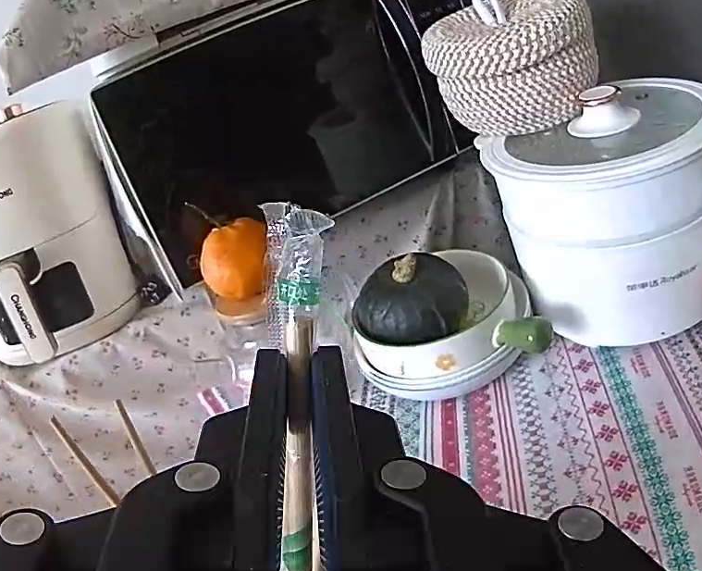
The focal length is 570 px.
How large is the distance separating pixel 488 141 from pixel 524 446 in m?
0.277

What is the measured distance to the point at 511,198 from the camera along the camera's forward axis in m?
0.461

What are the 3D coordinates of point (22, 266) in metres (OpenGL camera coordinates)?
(-0.374, 0.013, -0.576)

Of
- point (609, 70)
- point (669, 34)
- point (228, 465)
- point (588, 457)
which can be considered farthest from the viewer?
point (609, 70)

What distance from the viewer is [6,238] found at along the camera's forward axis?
561 mm

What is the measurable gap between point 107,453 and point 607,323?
1.982ft

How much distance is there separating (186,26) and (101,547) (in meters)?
0.563

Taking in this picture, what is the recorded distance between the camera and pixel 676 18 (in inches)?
21.19

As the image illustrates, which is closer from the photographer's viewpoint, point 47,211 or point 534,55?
point 534,55

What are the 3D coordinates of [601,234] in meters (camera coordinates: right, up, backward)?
(0.192, 0.034, -0.405)

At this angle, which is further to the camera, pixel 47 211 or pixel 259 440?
pixel 47 211

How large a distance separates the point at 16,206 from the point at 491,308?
0.514 meters

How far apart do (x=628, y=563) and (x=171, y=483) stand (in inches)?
2.63

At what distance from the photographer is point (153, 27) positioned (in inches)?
18.85

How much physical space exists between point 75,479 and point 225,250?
0.418 metres

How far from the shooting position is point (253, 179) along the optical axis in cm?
60.7

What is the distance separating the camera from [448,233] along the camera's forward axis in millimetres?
742

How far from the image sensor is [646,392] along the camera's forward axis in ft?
1.364

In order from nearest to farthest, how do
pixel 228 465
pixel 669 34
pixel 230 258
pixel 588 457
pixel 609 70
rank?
pixel 228 465 < pixel 588 457 < pixel 230 258 < pixel 669 34 < pixel 609 70

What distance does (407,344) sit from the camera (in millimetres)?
486

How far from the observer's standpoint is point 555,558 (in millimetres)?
68

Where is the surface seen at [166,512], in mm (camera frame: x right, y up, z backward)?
(-25, -33, -74)

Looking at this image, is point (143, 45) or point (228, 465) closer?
point (228, 465)
